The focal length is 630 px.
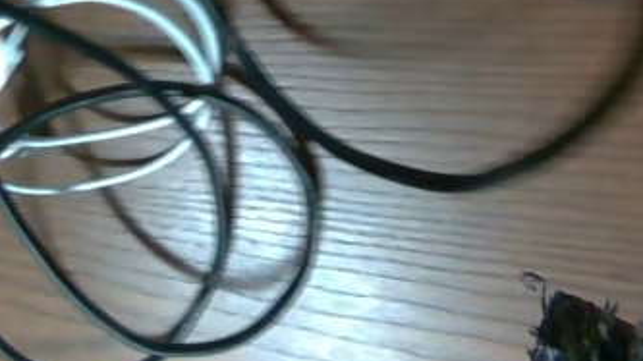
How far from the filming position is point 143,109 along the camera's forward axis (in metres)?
0.200

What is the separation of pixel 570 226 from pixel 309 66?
0.091 m

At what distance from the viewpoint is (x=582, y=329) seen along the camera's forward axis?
0.301ft

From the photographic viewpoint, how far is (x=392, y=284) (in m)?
0.216

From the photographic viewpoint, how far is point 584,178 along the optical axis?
196mm

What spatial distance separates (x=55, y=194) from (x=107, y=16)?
0.228 feet

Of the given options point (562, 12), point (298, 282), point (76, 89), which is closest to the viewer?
point (562, 12)

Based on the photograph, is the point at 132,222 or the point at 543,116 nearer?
the point at 543,116

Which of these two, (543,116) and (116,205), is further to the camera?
(116,205)

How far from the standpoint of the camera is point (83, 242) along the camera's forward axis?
0.730 ft

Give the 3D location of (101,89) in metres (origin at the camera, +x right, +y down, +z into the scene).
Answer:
(-0.072, -0.029, 0.195)

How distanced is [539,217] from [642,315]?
0.145 feet

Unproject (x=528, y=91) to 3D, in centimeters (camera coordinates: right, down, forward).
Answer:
(5.7, -2.5, 18.8)

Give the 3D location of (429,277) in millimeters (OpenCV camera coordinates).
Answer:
(33, 31, 214)

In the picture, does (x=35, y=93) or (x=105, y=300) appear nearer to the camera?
(x=35, y=93)

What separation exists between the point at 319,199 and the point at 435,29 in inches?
2.50

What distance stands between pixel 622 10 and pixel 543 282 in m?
0.084

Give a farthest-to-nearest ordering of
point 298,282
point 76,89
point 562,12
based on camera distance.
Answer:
point 298,282 > point 76,89 > point 562,12

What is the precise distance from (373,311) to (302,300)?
0.024m

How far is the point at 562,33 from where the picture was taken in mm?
181

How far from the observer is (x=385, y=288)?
0.713 feet

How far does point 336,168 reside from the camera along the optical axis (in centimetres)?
20.2

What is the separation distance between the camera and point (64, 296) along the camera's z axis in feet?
0.764
